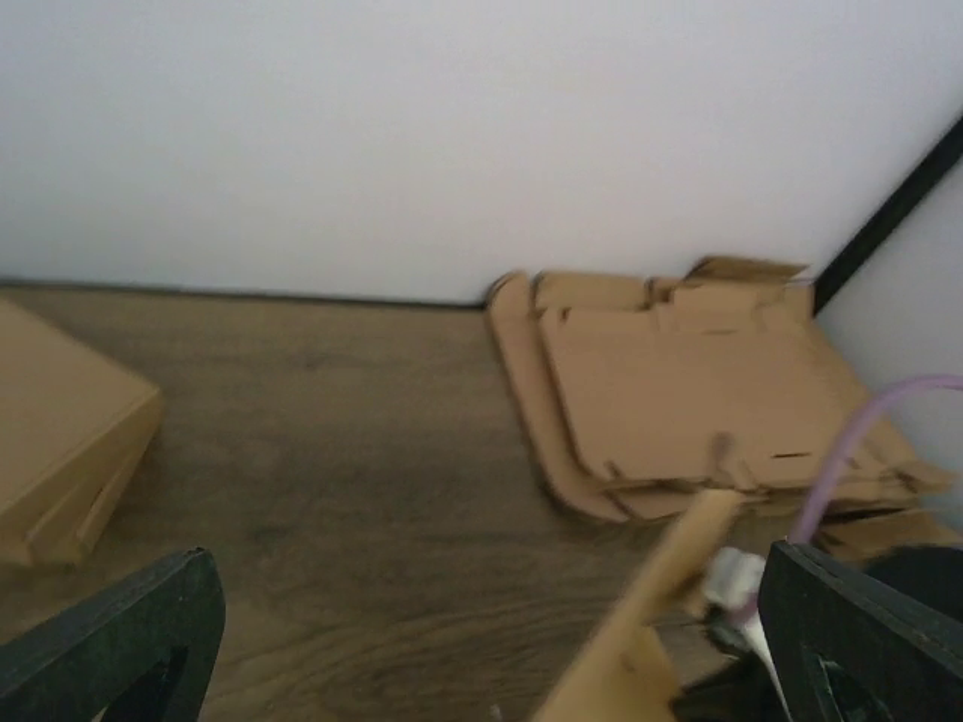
* **the box at pixel (78, 417) left or right of hand:** left
* **the box at pixel (78, 417) offset from the fingertips along pointing direction (cm):** 27.6
